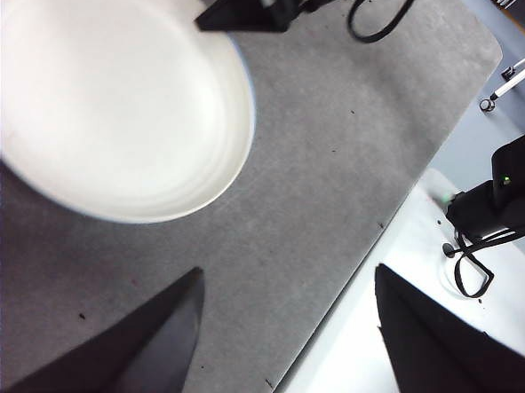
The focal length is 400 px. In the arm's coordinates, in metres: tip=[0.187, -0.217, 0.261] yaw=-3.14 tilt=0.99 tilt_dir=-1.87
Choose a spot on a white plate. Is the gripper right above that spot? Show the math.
White plate: pixel (111, 100)
Going straight down, the gripper lands at: (164, 376)
Offset right in the image ≈ -0.083 m
Offset up in the image ≈ 0.178 m
Image right, in the arm's axes = (cos(yaw), sin(yaw)) = (cos(-3.14), sin(-3.14)) = (-1.000, -0.002)
Image up, in the arm's axes = (-sin(yaw), cos(yaw)) = (0.002, -1.000)
Move = offset right × image right + offset up × image up = -0.083 × (-1.000, -0.002) + 0.178 × (0.002, -1.000) = (0.083, -0.178) m
Target = tip + move = (0.187, -0.217) + (0.083, -0.178) = (0.270, -0.395) m
Length of the move = √(0.083² + (-0.178)²) = 0.196 m
Lined up (within 0.02 m)? 0.196 ≥ 0.02, so no
